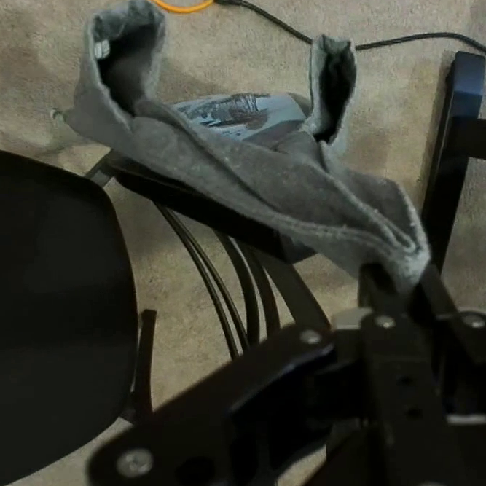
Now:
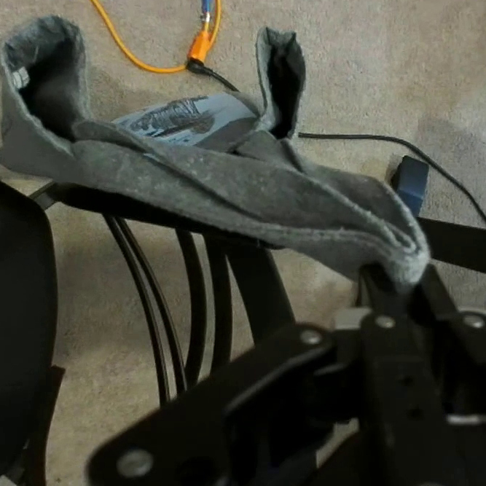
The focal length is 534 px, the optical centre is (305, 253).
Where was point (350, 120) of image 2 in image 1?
[393, 22]
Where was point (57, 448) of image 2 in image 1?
[162, 378]
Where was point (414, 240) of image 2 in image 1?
moved
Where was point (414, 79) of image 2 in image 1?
out of view
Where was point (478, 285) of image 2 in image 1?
out of view
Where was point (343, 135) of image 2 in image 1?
[388, 40]
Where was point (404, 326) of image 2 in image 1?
on the gripper
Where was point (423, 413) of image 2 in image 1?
on the gripper
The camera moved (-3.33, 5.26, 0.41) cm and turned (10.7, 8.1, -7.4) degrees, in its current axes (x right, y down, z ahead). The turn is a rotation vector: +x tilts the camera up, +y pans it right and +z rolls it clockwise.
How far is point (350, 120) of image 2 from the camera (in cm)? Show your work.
In image 1: (393, 22)
Lens distortion: small
With the camera's turn undone = (393, 22) rotated by (-10.7, -8.1, 7.4) degrees = (335, 143)
Parallax in y = 143 - 120 = 23 px
Pixels from centre = 143 - 253 = -110 px
Depth = (focal length * move down - pixels from centre * move ahead) / parallax = (534 * 5.26 - (-110) * 0.41) / 23 = (2808.84 - (-45.1)) / 23 = 2853.94 / 23 = 124.1 cm
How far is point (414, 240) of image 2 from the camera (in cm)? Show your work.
In image 1: it moved, so can't triangulate
Depth by eye: about 15.6 cm
